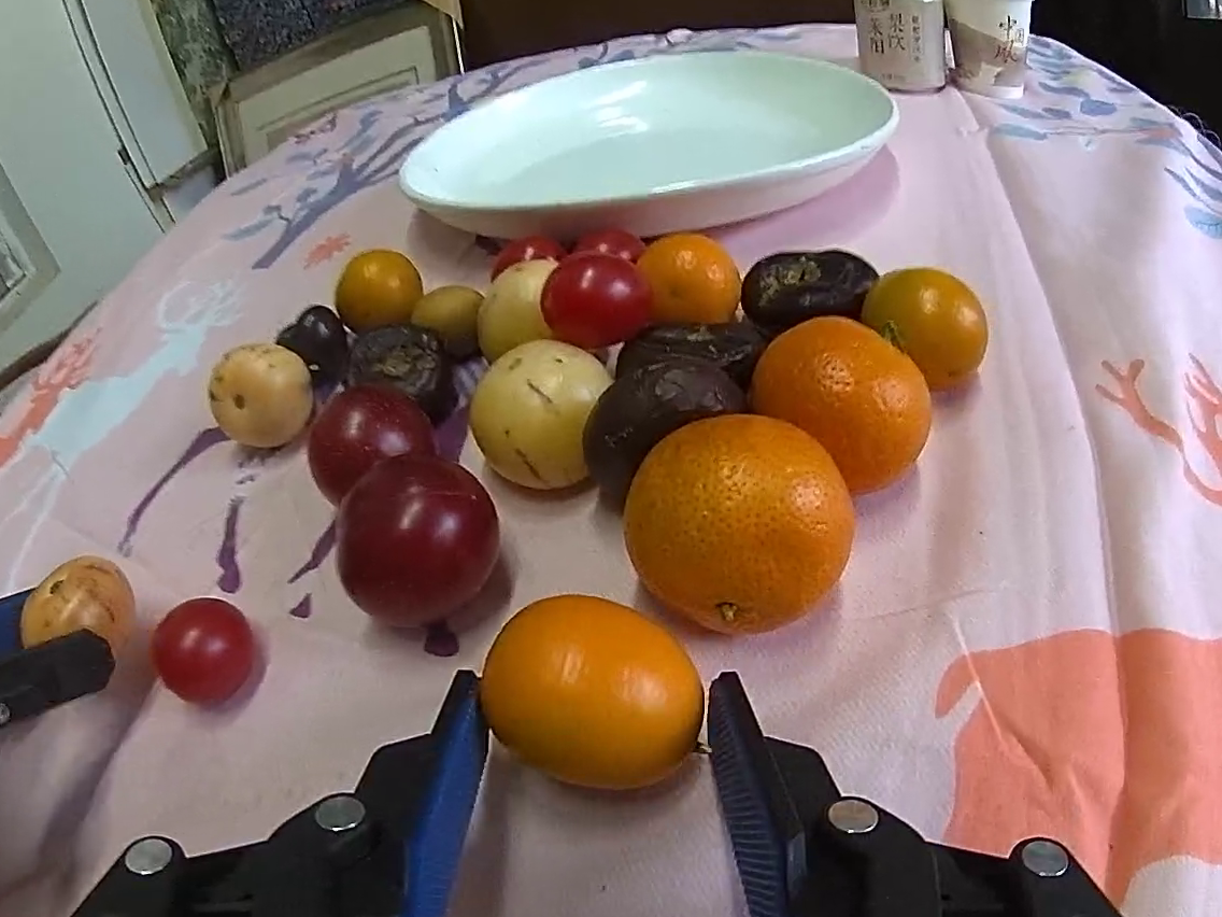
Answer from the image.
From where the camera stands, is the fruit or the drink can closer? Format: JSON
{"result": "fruit"}
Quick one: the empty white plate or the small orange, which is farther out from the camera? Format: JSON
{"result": "empty white plate"}
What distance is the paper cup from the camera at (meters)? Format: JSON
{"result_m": 0.302}
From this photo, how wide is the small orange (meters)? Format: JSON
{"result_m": 0.041}
